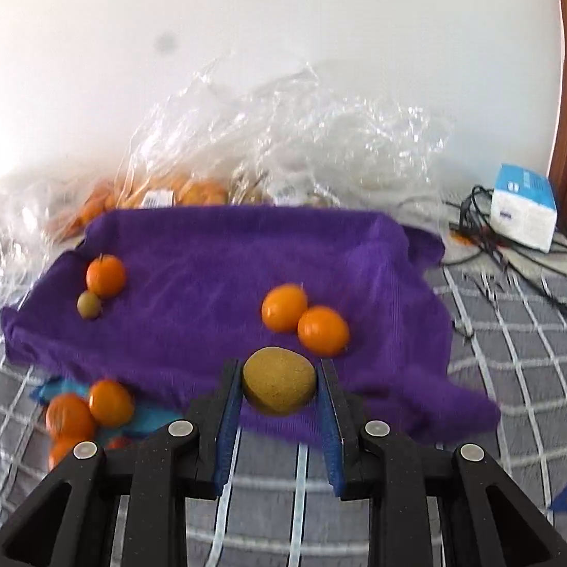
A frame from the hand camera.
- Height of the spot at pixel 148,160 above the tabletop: 6 cm
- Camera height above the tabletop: 19 cm
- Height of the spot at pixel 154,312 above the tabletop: 0 cm
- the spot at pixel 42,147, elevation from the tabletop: 12 cm
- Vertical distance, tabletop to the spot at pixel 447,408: 4 cm
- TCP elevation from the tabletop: 7 cm
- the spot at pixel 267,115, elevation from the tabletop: 10 cm
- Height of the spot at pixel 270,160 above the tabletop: 5 cm
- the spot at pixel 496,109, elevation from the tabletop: 12 cm
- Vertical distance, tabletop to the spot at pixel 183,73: 17 cm
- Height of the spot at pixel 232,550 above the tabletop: 0 cm
